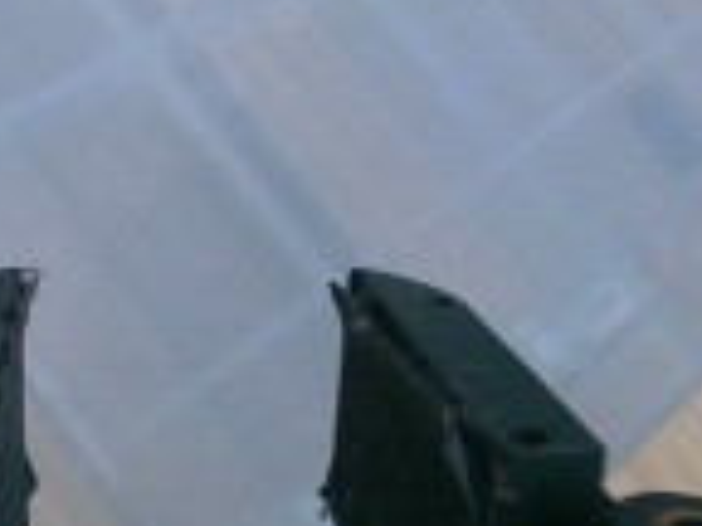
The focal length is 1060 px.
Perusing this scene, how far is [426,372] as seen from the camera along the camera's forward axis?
0.090 metres

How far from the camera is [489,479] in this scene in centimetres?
7.8

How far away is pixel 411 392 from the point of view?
0.089m

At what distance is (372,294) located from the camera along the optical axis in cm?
10.4
